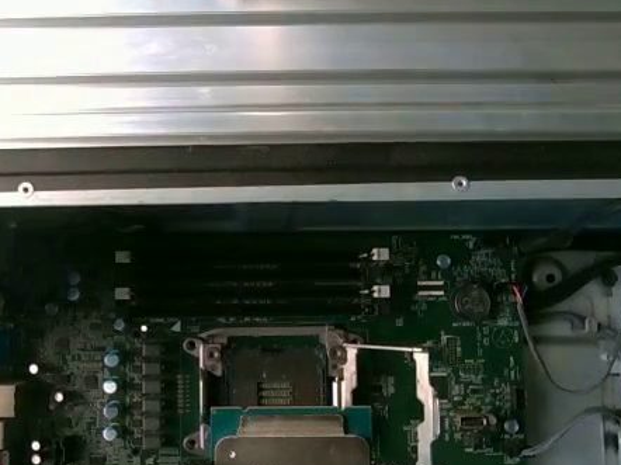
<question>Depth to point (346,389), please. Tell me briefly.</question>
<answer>Somewhere near 12.0 inches.</answer>
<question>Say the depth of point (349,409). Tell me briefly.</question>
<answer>Estimated at 6.7 inches.</answer>
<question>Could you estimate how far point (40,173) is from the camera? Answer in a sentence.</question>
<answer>I'd estimate 6.7 inches.</answer>
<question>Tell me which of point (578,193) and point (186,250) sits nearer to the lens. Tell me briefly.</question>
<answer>Should be point (578,193).</answer>
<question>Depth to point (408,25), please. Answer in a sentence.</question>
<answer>That's 14.3 inches.</answer>
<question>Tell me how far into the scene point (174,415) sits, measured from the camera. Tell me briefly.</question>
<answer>Close to 12.0 inches.</answer>
